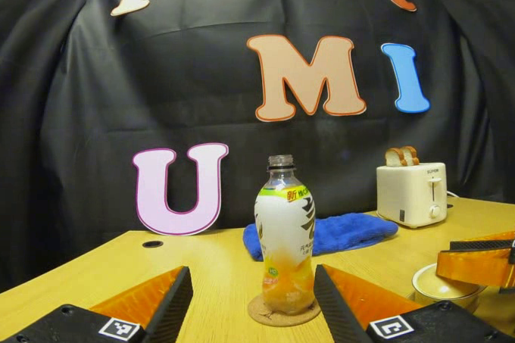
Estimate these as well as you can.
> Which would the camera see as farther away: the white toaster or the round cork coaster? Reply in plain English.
The more distant is the white toaster.
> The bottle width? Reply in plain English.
Probably around 0.053 metres.
